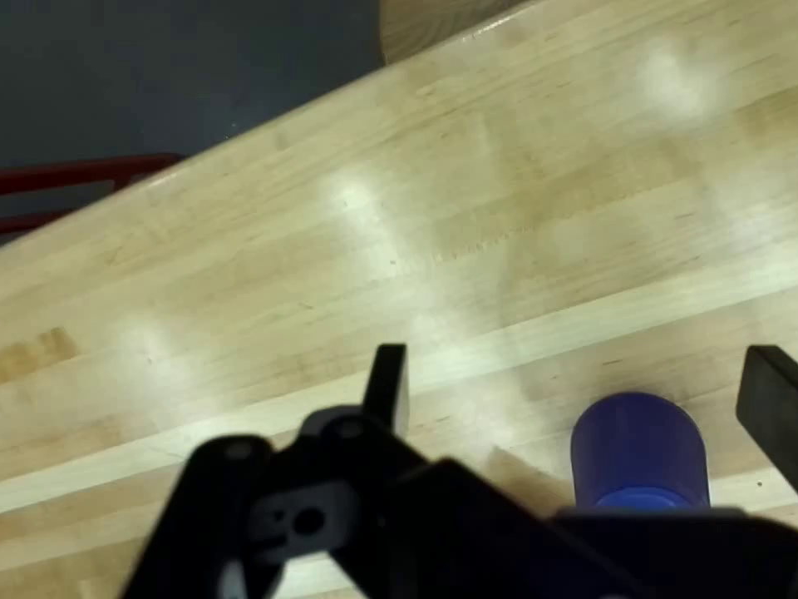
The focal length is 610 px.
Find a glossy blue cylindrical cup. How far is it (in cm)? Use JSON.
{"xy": [638, 454], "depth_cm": 31.7}
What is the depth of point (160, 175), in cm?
41.9
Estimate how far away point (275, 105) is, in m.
1.482
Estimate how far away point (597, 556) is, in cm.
7.5
